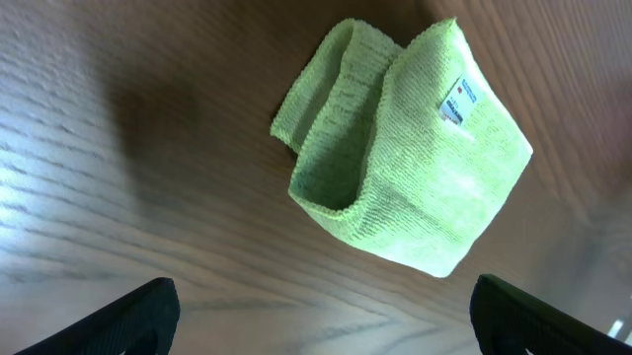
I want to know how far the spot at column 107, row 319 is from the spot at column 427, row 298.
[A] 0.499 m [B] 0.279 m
B
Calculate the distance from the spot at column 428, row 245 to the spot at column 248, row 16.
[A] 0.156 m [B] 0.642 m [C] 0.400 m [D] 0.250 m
A
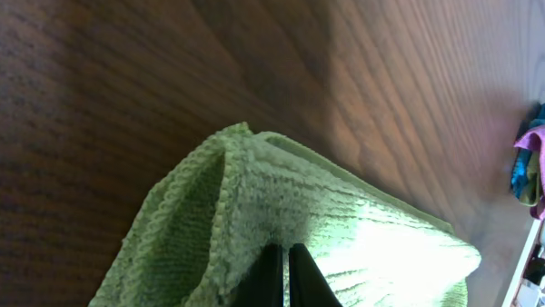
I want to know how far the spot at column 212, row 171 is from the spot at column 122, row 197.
0.025 m.
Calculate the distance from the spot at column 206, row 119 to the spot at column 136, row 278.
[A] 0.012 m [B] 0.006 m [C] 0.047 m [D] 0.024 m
C
